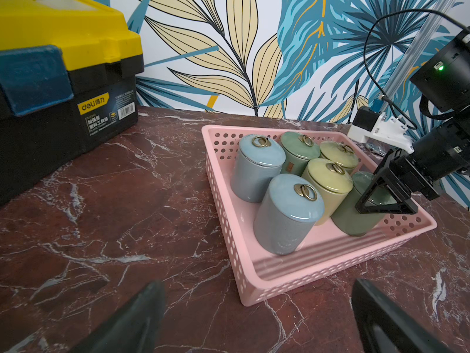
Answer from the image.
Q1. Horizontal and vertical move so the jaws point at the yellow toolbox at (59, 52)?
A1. Left 0.227 metres, up 0.104 metres

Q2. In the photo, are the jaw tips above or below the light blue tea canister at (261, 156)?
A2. Below

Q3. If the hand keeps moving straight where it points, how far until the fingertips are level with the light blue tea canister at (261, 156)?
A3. About 0.220 metres

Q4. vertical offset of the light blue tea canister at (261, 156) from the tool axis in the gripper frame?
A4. Down 0.024 metres

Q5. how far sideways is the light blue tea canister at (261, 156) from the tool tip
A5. Right 0.006 metres

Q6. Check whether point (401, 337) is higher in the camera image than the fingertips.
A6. No

